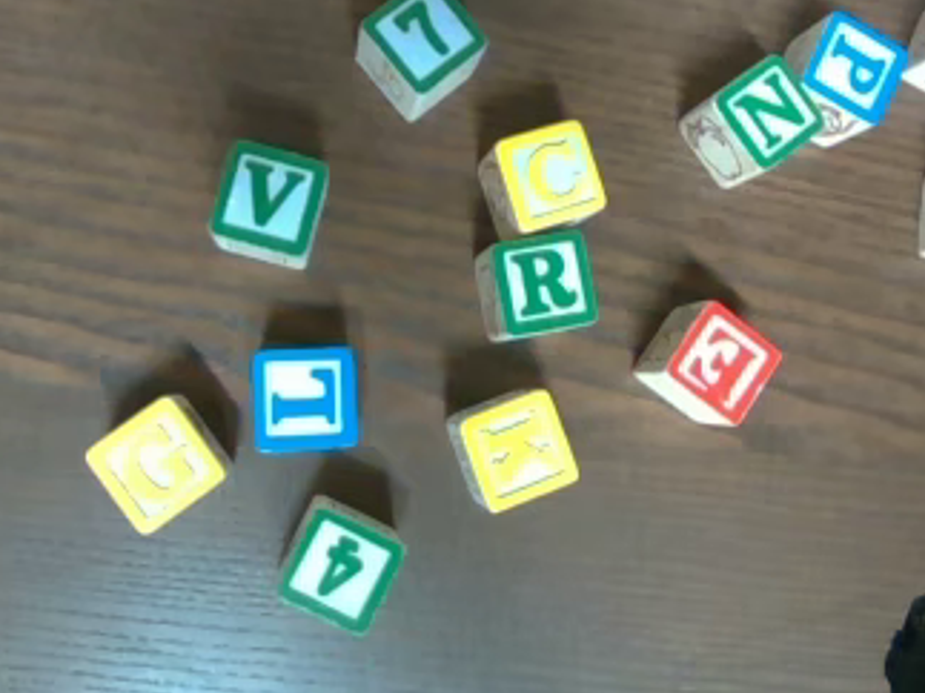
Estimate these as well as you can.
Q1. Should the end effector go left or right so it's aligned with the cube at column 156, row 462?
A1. Left, as far as I can tell.

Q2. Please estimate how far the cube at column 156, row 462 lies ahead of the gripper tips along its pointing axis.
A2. Looks like 154 millimeters.

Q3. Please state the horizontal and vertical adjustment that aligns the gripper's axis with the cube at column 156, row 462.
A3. Move the gripper 79 millimeters to the left and 84 millimeters down.

